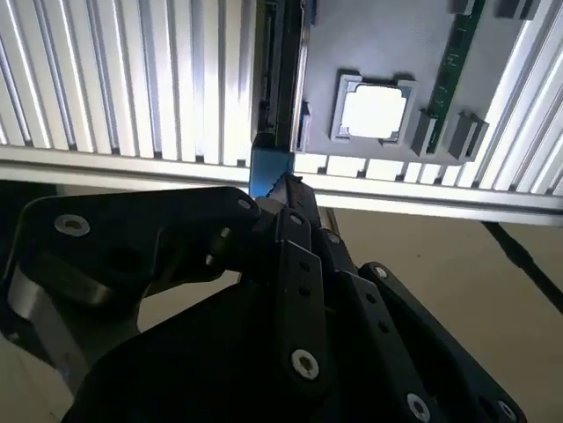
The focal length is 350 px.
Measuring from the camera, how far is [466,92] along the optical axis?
290mm

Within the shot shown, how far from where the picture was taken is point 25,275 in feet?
0.213

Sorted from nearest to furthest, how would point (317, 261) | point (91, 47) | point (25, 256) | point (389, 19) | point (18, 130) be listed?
point (25, 256), point (317, 261), point (389, 19), point (91, 47), point (18, 130)

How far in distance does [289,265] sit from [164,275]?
0.035 m

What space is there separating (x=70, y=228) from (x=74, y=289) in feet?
0.047

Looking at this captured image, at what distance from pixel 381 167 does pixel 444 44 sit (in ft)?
0.386

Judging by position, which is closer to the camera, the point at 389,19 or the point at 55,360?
the point at 55,360

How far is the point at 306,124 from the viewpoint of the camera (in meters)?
0.295

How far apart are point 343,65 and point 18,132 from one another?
308 mm

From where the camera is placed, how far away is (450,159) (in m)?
0.323

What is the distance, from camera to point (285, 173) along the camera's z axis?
0.164 metres

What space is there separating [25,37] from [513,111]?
1.382ft

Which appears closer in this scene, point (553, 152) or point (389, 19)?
point (389, 19)

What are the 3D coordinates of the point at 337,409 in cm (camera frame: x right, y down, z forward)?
(1.1, 3.8, 6.6)

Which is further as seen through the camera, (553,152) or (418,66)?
(553,152)

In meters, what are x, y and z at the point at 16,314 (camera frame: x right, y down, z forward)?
(-0.056, 0.022, 0.073)

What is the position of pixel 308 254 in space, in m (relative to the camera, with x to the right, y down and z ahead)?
(0.008, 0.013, 0.099)

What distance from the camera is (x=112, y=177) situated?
1.179 ft

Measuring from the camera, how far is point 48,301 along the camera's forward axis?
0.213 feet

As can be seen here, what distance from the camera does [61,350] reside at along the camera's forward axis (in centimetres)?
6.7

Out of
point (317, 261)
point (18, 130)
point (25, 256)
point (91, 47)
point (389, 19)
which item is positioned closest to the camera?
point (25, 256)

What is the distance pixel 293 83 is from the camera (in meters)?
0.149
